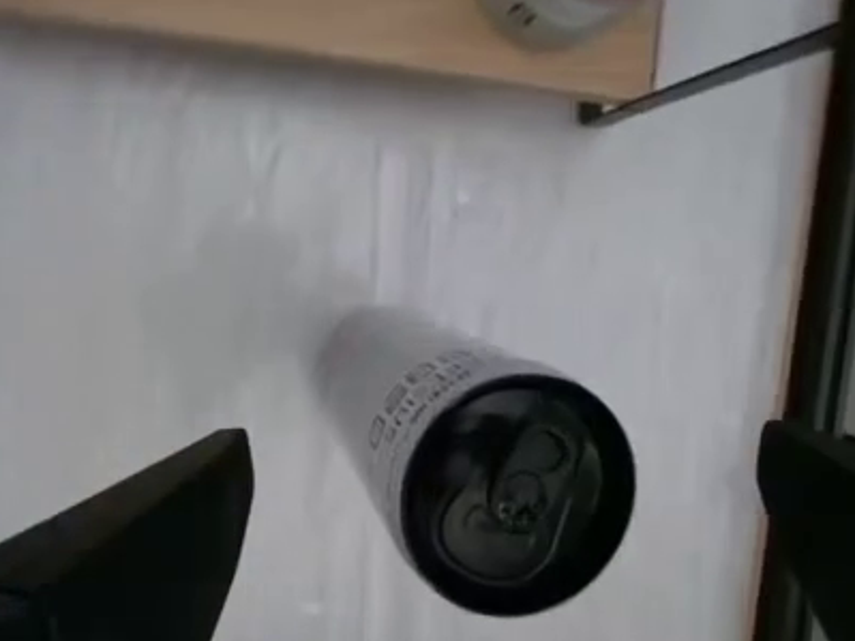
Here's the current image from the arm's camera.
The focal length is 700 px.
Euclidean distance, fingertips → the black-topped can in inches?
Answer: 1.4
